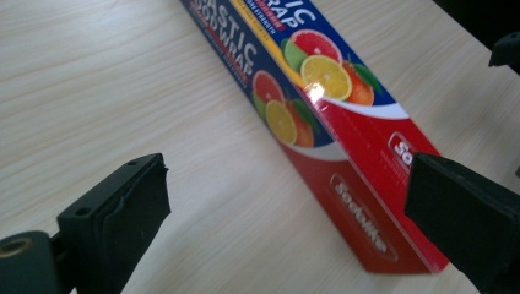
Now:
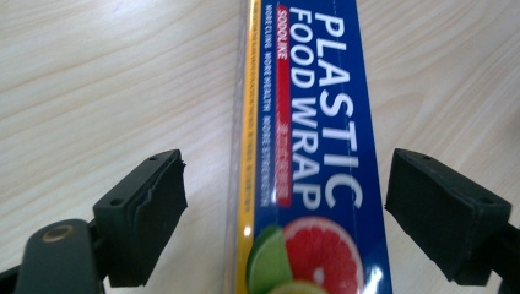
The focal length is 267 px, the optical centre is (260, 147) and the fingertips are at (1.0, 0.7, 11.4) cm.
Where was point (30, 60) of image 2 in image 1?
[24, 57]
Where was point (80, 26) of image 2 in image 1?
[68, 31]
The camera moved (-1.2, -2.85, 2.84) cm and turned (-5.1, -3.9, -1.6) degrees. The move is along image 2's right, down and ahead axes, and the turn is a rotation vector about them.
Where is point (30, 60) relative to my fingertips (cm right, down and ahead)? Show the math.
Same point in image 1: (24, 57)
Lens distortion: small
Corrected for the turn = (24, 57) rotated by (5.1, 3.9, 1.6) degrees = (50, 29)
Parallax in y = 29 - 60 = -31 px
Pixels from centre = 29 - 147 = -118 px
Depth = (focal length * move down - pixels from centre * move ahead) / parallax = (267 * (-2.85) - (-118) * 2.84) / (-31) = (-760.95 - (-335.12)) / (-31) = -425.83 / (-31) = 13.7 cm
Right of the camera = (x - centre x) * depth / focal length = (30 - 260) * 13.7 / 267 = -11.8 cm
Down from the camera = (y - centre y) * depth / focal length = (60 - 147) * 13.7 / 267 = -4.5 cm
Offset = (right, down, depth) - fingertips = (-11.8, -4.5, 13.7) - (1.0, 0.7, 11.4) = (-12.8, -5.2, 2.3) cm
Between the fingers? no
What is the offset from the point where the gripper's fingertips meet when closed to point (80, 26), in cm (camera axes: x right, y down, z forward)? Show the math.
Same point in image 1: (68, 31)
Lens distortion: small
Corrected for the turn = (68, 31) rotated by (5.1, 3.9, 1.6) degrees = (90, 3)
Parallax in y = 3 - 26 = -23 px
Pixels from centre = 3 - 147 = -144 px
Depth = (focal length * move down - pixels from centre * move ahead) / parallax = (267 * (-2.85) - (-144) * 2.84) / (-23) = (-760.95 - (-408.96)) / (-23) = -351.99 / (-23) = 15.3 cm
Right of the camera = (x - centre x) * depth / focal length = (80 - 260) * 15.3 / 267 = -10.3 cm
Down from the camera = (y - centre y) * depth / focal length = (26 - 147) * 15.3 / 267 = -6.9 cm
Offset = (right, down, depth) - fingertips = (-10.3, -6.9, 15.3) - (1.0, 0.7, 11.4) = (-11.3, -7.6, 3.9) cm
Between the fingers? no
